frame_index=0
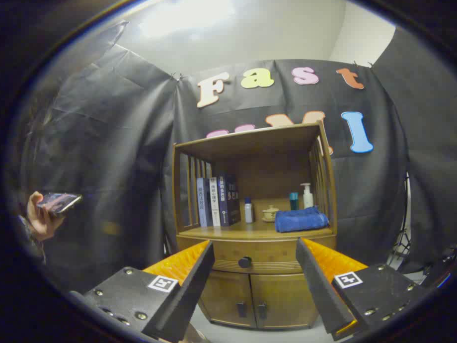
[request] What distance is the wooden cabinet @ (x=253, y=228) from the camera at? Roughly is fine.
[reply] 0.59 m
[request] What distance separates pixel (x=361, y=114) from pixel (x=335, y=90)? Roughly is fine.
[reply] 0.27 m
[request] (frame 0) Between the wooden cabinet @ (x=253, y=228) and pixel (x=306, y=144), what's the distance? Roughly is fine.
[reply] 0.47 m
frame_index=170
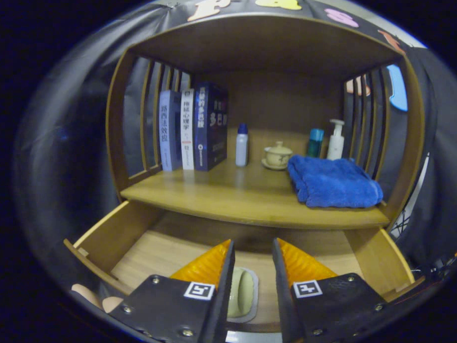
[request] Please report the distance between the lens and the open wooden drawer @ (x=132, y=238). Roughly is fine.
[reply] 0.29 m
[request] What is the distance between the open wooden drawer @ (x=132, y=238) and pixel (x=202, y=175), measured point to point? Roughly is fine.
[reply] 0.25 m
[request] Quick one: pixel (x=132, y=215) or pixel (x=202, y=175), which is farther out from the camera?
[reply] pixel (x=202, y=175)
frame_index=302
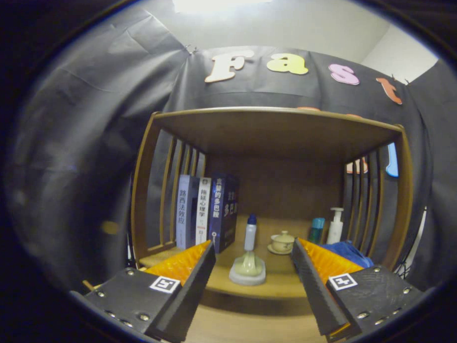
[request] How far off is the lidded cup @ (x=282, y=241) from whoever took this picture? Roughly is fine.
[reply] 0.41 m
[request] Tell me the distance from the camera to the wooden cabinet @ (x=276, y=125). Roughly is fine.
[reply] 0.34 m
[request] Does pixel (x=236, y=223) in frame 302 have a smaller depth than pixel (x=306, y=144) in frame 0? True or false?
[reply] true
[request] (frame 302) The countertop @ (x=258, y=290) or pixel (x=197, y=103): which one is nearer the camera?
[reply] the countertop @ (x=258, y=290)
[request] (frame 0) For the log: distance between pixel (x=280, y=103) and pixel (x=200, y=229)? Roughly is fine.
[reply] 0.97 m
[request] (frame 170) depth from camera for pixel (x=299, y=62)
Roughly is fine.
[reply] 0.32 m
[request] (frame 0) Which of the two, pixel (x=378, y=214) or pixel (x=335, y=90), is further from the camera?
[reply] pixel (x=335, y=90)
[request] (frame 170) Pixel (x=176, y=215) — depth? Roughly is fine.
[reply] 0.41 m
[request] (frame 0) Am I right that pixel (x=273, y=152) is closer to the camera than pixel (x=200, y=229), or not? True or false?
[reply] false
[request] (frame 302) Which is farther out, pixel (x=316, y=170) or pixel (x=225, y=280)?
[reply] pixel (x=316, y=170)
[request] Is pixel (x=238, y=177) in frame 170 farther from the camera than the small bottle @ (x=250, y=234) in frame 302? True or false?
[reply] false
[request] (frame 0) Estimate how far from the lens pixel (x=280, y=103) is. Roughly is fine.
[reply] 0.96 m
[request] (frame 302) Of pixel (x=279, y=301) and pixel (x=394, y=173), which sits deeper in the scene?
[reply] pixel (x=394, y=173)
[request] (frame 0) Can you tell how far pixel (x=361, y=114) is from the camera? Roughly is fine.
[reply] 0.76 m
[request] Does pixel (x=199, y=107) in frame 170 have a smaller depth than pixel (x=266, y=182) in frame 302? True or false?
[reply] true
